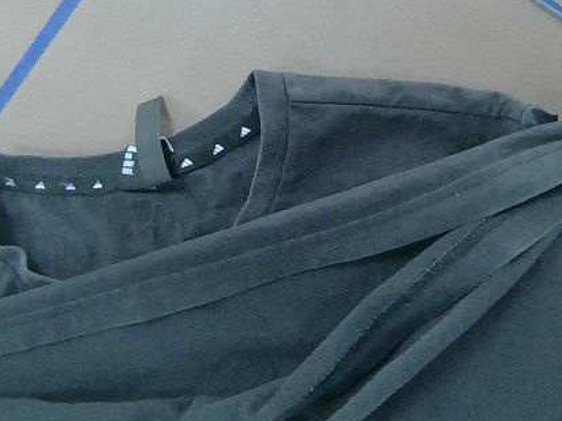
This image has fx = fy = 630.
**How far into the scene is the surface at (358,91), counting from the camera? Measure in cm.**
I'd say 32.5 centimeters.

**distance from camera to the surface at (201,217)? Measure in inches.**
Somewhere near 13.9 inches.

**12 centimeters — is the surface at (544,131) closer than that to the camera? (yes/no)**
No

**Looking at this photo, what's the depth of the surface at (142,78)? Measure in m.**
It's roughly 0.368 meters from the lens.

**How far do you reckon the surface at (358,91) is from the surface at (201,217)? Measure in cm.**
It comes to 11.1 centimeters.

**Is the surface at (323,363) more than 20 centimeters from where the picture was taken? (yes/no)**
Yes

